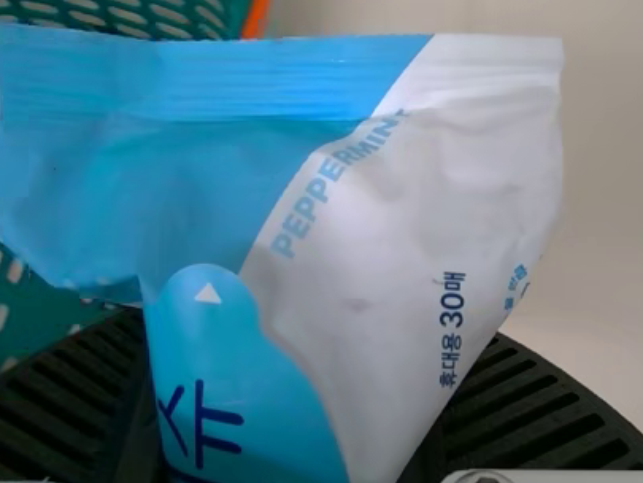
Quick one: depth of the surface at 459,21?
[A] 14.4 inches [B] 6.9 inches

A

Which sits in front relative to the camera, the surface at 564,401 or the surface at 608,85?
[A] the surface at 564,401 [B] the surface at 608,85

A

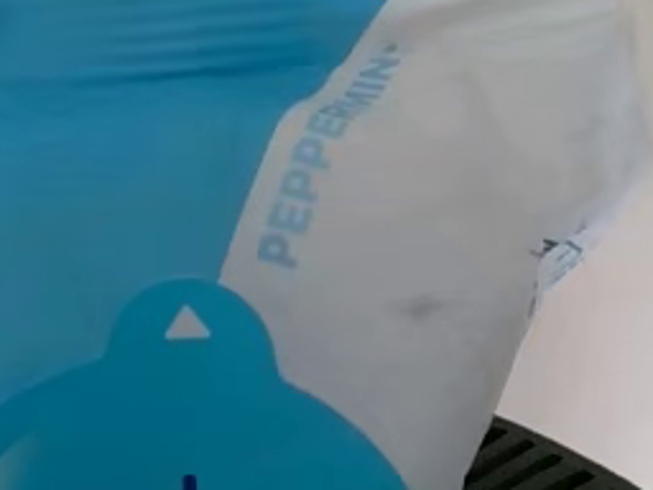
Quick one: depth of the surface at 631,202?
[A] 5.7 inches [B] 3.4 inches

A

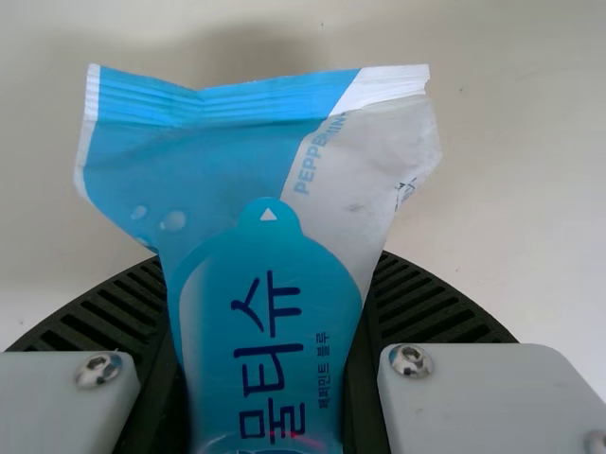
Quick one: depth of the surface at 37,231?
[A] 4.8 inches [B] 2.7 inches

A

